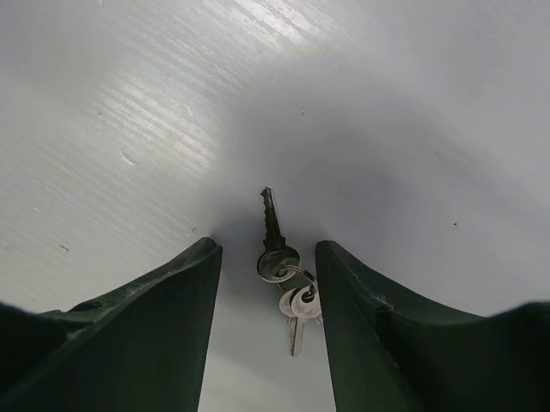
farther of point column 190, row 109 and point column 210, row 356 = point column 210, row 356
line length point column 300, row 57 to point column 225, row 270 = 9.6 cm
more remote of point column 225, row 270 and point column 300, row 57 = point column 225, row 270
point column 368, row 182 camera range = 13.8 cm
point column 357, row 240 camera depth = 14.8 cm
